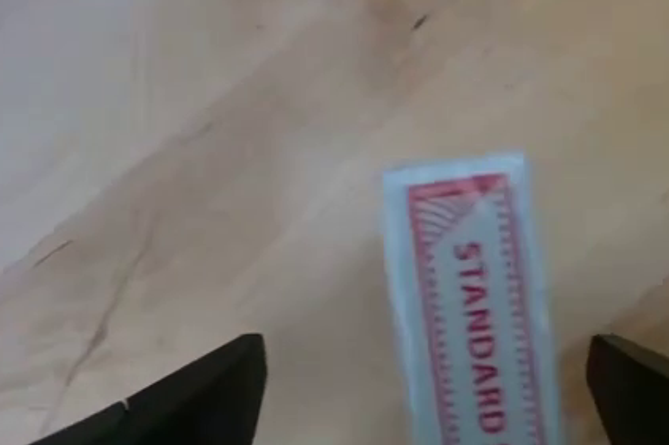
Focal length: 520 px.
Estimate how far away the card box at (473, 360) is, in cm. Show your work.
Real size ≈ 3.7 cm
Edges: (405, 370), (554, 349)
Size in pixels = √((554 − 405)² + (370 − 349)²) = 150 px
Depth = focal length × real size ÷ size in pixels = 520 × 3.7 ÷ 150 = 12.8 cm
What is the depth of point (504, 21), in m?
0.124
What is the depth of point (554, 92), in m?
0.125
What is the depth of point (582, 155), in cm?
12.5
